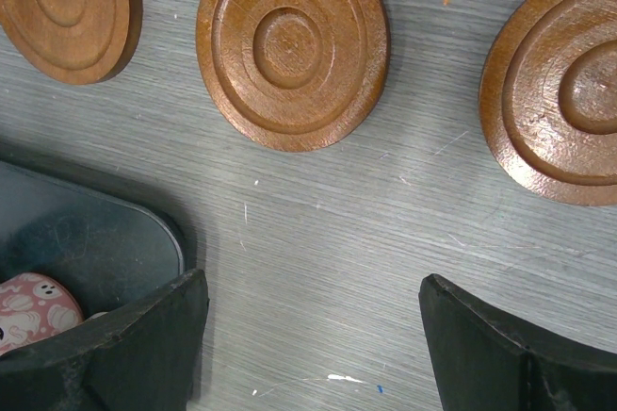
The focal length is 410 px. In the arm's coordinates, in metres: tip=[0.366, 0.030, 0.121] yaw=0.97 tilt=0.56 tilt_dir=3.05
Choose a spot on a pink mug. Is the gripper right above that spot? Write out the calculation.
Pink mug: at (27, 310)
Where the gripper would land: (369, 195)
Gap right in the image ≈ -0.276 m
Gap up in the image ≈ -0.117 m
Image right, in the arm's axes = (cos(yaw), sin(yaw)) = (cos(0.97), sin(0.97)) = (0.565, 0.825)
Image up, in the arm's axes = (-sin(yaw), cos(yaw)) = (-0.825, 0.565)
Move = gap right * image right + gap up * image up = -0.276 * (0.565, 0.825) + (-0.117) * (-0.825, 0.565) = (-0.059, -0.294) m
Target = tip + move = (0.366, 0.030) + (-0.059, -0.294) = (0.307, -0.264) m
Distance to move = sqrt((-0.059)^2 + (-0.294)^2) = 0.300 m
Lined up (within 0.02 m)? 0.300 >= 0.02, so no
